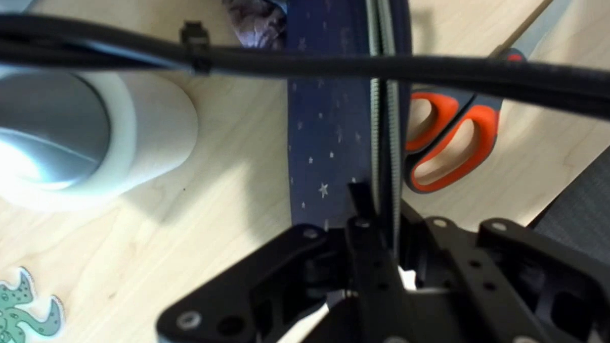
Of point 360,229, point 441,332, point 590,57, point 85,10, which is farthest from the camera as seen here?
point 590,57

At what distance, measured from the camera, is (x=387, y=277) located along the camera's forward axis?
9.2 cm

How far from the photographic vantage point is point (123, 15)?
241 mm

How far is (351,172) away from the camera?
159 millimetres

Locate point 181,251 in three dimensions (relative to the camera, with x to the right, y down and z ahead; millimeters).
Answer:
(-87, 57, 263)

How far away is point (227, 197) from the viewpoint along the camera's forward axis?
0.260 meters

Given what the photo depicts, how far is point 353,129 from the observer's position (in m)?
0.152

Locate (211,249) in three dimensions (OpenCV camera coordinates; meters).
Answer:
(-0.067, 0.056, 0.265)

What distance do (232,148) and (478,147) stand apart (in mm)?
174

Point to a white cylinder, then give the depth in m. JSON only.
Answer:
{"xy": [158, 125], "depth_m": 0.181}

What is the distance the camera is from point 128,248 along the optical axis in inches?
10.20

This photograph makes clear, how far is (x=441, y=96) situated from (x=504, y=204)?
0.102m

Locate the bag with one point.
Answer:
[319, 133]

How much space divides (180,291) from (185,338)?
204mm

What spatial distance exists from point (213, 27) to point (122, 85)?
4.41 inches

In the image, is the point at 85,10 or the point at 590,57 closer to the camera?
the point at 85,10

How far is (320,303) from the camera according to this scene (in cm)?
12.7

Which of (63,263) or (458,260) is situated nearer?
(458,260)

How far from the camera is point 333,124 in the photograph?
0.567 feet
